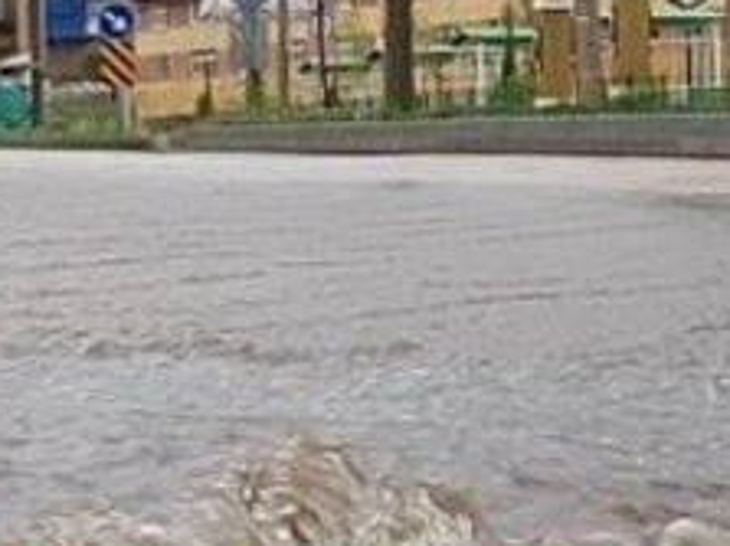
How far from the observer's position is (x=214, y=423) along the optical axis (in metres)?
4.34

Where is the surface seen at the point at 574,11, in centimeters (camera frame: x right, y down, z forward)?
(219, -273, 3367)

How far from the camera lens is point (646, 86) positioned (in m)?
32.0

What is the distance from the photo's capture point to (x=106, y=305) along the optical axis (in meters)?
6.59

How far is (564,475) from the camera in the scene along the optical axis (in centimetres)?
389

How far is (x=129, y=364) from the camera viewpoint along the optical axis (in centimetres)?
523

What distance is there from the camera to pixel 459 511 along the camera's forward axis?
3.65 m

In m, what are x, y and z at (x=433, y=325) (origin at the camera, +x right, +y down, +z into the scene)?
(0.13, 0.10, 5.95)

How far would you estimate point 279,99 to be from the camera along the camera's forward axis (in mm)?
53073

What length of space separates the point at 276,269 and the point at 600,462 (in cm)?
383

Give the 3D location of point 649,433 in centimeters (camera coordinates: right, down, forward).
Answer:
(38, 21, 425)

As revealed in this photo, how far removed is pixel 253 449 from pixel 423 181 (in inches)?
440

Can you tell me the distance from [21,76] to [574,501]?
6802 centimetres

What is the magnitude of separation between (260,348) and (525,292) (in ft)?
4.56

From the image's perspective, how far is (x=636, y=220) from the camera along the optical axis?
33.2 feet

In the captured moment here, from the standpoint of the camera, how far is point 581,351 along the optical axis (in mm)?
5398
